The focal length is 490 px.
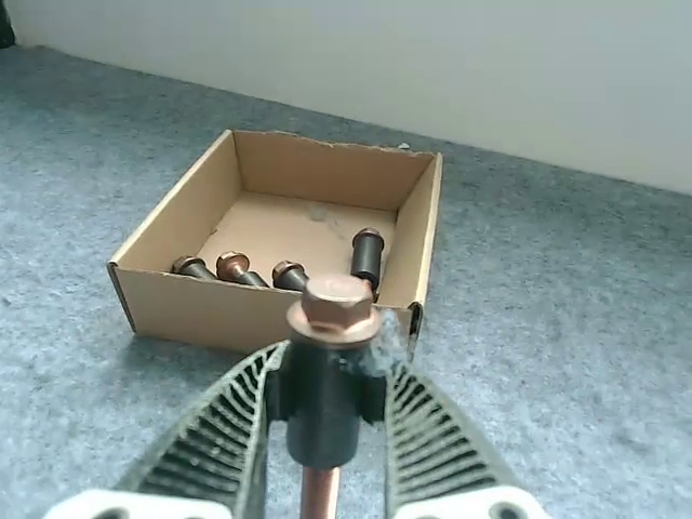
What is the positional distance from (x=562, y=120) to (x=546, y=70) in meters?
0.04

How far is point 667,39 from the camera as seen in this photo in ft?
1.15

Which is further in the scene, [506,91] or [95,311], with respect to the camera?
[506,91]

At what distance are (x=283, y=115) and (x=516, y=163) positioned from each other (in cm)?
23.3

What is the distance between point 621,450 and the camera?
0.22m

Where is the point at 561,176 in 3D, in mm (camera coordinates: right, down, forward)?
(174, -71, 418)

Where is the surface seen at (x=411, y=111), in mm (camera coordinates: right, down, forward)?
(50, -141, 463)

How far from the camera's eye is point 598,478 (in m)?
0.21

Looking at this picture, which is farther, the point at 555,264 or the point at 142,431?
the point at 555,264

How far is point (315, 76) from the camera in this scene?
1.591 feet

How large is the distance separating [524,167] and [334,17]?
218 millimetres

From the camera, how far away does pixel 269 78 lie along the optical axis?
508 millimetres

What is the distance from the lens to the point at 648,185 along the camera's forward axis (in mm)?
412

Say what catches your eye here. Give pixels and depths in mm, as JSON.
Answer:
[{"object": "bolt", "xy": [332, 309], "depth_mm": 104}, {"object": "dark sleeve", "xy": [323, 415], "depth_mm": 113}, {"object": "box", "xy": [248, 314], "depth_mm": 238}]

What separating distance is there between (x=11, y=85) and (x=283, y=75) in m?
0.31

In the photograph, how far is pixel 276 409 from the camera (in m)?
0.11

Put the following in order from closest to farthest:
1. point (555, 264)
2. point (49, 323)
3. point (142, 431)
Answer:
point (142, 431)
point (49, 323)
point (555, 264)

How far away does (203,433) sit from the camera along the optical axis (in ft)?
0.29
